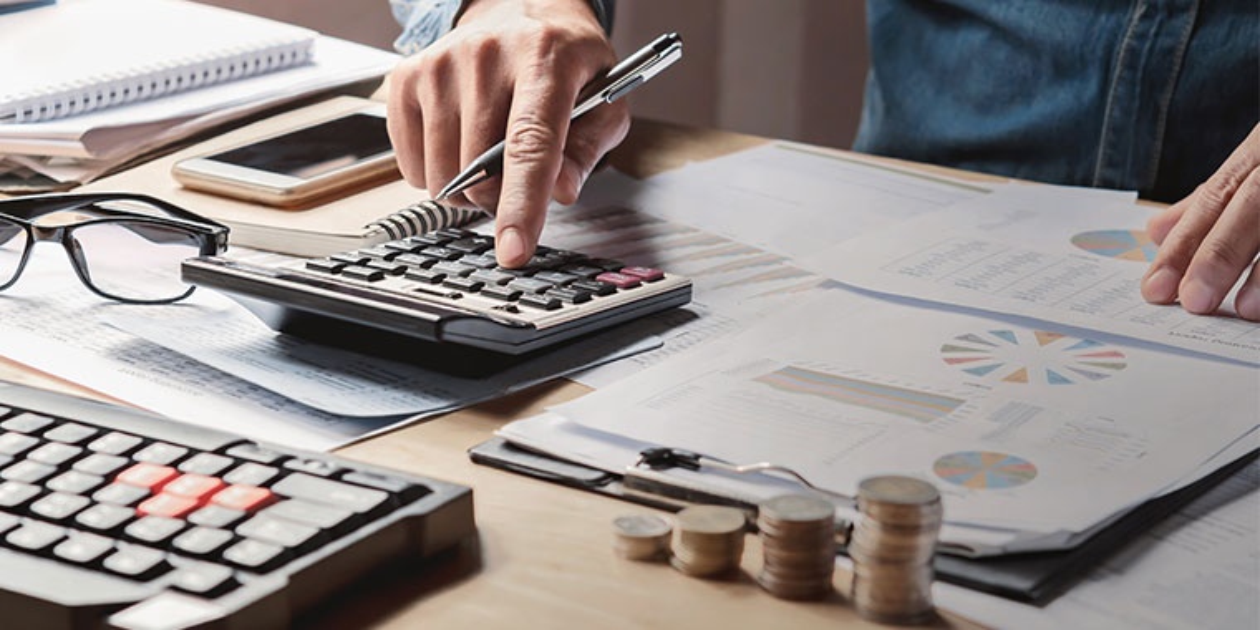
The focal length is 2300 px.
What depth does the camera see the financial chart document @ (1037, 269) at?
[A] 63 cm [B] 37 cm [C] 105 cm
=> C
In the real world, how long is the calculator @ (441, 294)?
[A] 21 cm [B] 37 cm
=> A
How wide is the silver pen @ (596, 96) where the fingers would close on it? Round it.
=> 1 cm
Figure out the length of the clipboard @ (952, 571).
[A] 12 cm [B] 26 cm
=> B
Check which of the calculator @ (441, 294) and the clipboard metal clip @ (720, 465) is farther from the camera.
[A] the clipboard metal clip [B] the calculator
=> B
